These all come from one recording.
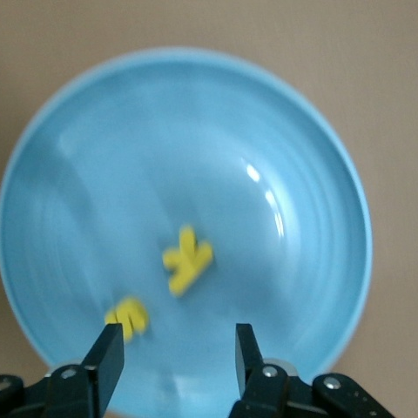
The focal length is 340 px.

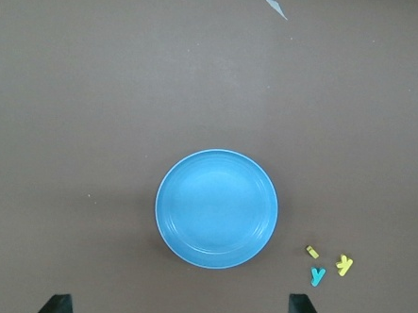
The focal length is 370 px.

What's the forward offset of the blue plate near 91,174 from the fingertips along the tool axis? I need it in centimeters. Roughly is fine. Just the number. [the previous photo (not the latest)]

4

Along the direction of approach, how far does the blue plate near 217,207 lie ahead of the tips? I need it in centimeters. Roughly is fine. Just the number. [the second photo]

44

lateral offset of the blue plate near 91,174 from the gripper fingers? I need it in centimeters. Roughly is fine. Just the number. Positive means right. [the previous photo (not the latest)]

-5

